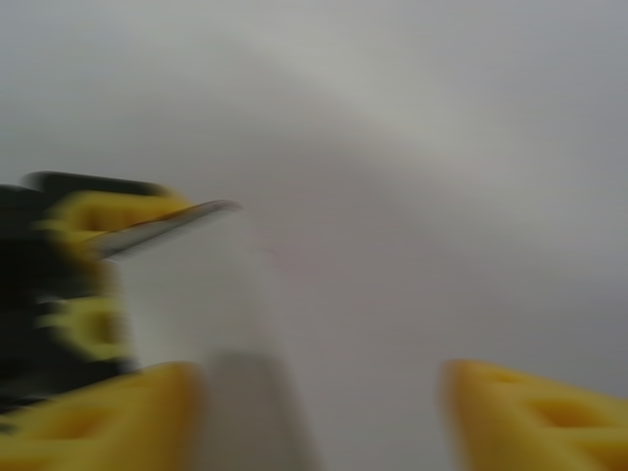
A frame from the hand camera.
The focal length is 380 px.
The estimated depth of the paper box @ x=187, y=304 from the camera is 3.9 inches.
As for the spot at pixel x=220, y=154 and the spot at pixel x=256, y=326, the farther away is the spot at pixel x=220, y=154.
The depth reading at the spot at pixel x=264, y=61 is 9.6 inches.
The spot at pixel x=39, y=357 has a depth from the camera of 3.8 inches.
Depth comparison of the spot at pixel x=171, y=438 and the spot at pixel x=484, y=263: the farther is the spot at pixel x=484, y=263.
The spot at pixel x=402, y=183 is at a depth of 8.0 inches.
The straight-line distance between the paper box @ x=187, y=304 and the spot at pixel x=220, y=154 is 5.7 inches.
